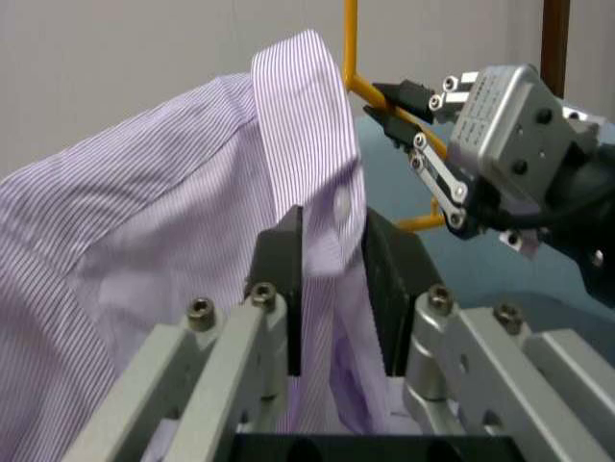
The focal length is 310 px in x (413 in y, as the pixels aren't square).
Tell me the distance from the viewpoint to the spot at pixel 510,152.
About 18cm

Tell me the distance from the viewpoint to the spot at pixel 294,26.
About 69cm

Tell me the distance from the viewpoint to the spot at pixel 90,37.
About 61cm

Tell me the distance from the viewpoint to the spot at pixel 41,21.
About 59cm

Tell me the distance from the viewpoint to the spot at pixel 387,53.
About 73cm

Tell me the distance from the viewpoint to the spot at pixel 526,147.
About 18cm

